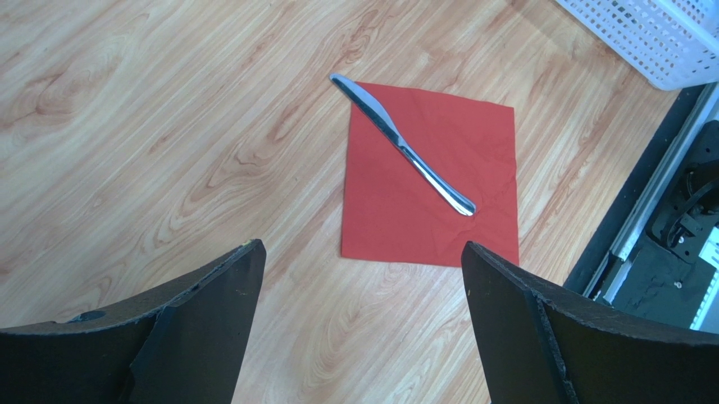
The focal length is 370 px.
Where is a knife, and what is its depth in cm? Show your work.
Pixel: (405, 147)
Opposite edges: (339, 74), (472, 214)
Apparent size = √((472 - 339)² + (214 - 74)²) = 193 px
Physical size ≈ 22.1 cm
Distance = focal length × physical size / apparent size = 370 × 22.1 / 193 = 42.4 cm
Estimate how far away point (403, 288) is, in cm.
39.1
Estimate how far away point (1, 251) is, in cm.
33.6
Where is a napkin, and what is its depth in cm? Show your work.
Pixel: (397, 210)
Opposite edges: (421, 89), (428, 264)
Apparent size = √((428 - 421)² + (264 - 89)²) = 175 px
Physical size ≈ 20.4 cm
Distance = focal length × physical size / apparent size = 370 × 20.4 / 175 = 43.1 cm
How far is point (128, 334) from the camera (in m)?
0.064
